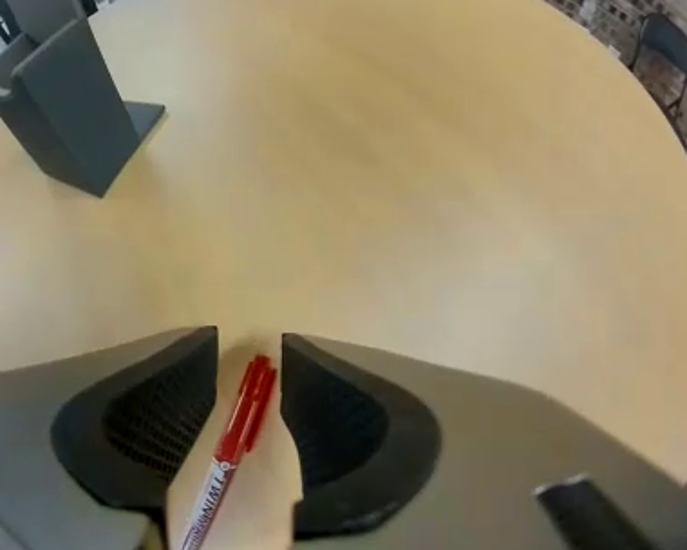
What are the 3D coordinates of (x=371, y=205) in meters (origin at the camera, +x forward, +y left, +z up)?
(0.133, -0.014, 0.033)

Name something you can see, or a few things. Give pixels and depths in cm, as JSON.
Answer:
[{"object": "red marker", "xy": [230, 447], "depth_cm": 9.6}, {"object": "round wooden table", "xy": [405, 156], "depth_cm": 14.5}]

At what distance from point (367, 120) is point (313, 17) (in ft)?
0.520

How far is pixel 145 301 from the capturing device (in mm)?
104

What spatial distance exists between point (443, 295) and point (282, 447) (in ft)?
0.289

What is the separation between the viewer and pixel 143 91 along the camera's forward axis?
0.139m

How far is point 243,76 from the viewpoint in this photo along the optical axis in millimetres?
152

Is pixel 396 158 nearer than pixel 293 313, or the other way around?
pixel 293 313

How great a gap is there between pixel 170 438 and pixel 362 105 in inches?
7.54

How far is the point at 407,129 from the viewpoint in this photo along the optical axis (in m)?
0.152

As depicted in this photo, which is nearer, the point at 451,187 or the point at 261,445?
the point at 261,445

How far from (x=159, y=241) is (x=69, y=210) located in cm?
7.4

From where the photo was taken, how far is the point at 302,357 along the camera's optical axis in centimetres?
9.6

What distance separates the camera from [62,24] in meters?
0.053

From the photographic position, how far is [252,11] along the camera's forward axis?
18.8cm

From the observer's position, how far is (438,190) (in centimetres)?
14.1

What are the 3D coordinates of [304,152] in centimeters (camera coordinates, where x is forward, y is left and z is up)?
(13.8, 1.9, 6.6)
